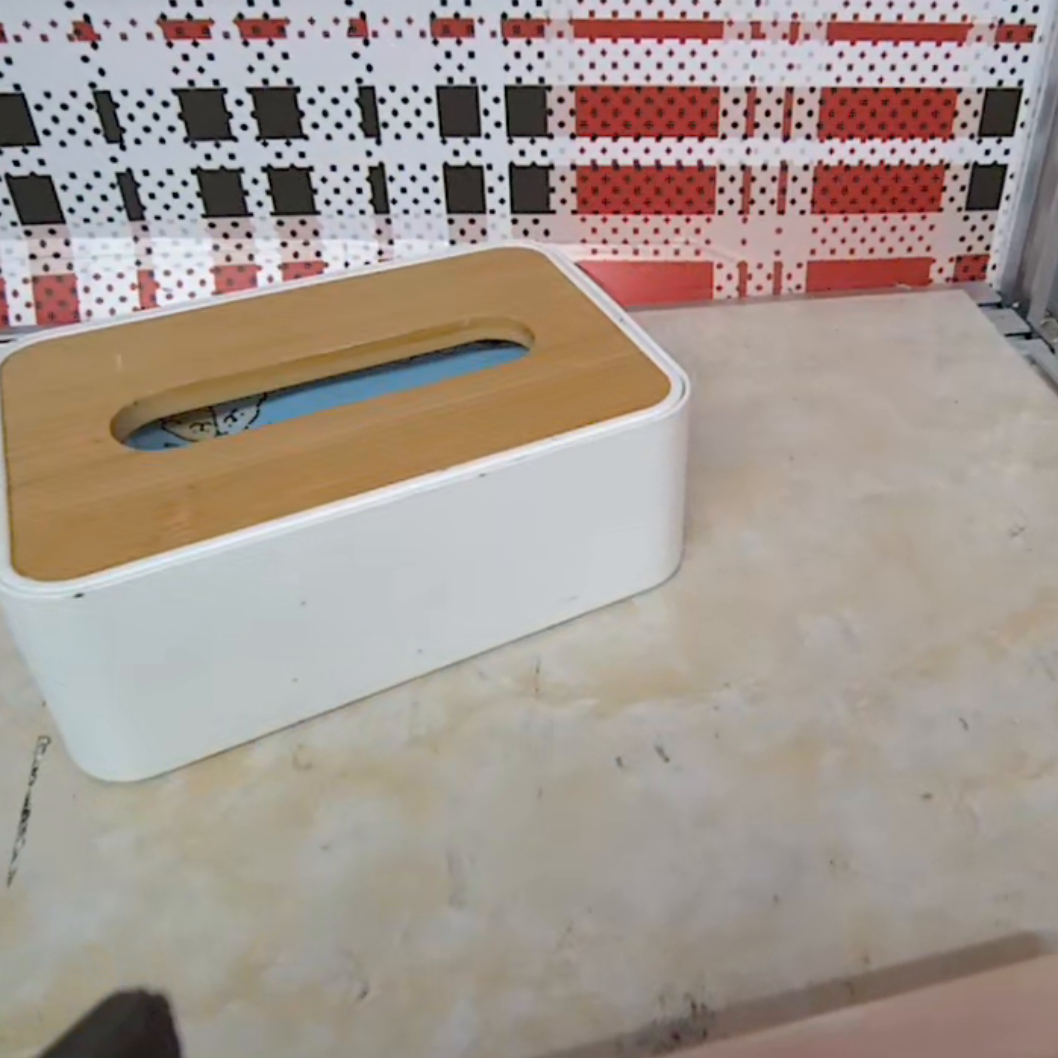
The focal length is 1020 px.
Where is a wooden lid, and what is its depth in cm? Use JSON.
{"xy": [326, 481], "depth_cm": 26.4}
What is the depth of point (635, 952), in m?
0.233
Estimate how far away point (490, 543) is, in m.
0.283
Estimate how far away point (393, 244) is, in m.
0.496
